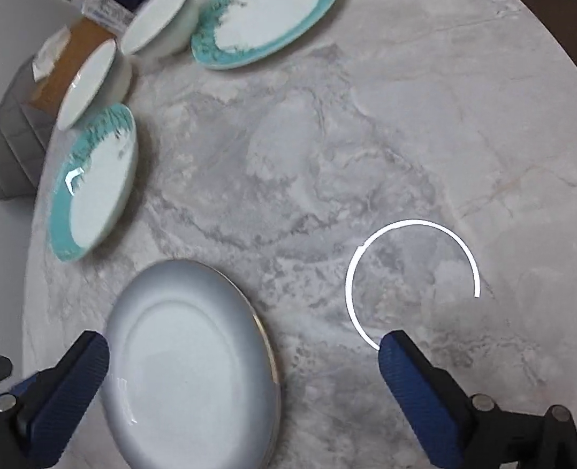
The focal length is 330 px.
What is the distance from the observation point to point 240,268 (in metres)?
0.234

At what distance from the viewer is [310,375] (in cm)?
18.9

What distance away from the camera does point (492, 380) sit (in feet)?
0.456

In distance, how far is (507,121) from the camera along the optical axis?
0.166 m

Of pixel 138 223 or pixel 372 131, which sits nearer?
pixel 372 131

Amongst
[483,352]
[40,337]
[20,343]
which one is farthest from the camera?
[20,343]

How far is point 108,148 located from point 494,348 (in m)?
0.457

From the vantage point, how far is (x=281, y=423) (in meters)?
0.188

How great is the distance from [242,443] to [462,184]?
0.220 meters

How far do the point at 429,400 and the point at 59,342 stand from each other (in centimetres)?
45.3

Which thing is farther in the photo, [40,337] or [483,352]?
[40,337]

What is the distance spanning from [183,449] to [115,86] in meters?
0.434

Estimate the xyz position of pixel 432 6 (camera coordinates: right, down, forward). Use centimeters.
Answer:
(12.8, -18.8, 20.7)

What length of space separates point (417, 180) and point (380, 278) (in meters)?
0.063

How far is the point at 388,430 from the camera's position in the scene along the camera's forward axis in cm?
15.7

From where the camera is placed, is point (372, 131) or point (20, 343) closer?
point (372, 131)

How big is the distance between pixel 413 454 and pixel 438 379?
0.111m

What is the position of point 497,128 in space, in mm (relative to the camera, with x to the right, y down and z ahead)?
(134, -65, 169)

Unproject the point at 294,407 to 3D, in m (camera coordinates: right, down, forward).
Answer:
(0.007, 0.108, 0.187)

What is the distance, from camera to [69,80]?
480 mm

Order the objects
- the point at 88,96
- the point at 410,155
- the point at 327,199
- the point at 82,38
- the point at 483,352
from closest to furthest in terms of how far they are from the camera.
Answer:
the point at 483,352, the point at 410,155, the point at 327,199, the point at 88,96, the point at 82,38

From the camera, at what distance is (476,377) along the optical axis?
144 mm

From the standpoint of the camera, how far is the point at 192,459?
209 millimetres
